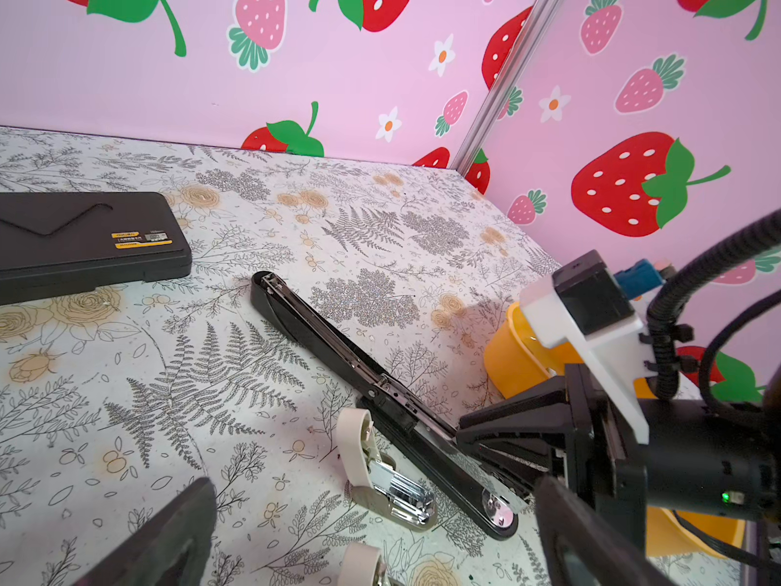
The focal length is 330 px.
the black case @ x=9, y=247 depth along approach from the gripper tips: 161 mm
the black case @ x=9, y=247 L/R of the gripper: left
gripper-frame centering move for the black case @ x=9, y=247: 252 mm left, 22 mm up
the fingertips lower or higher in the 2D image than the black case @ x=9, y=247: lower
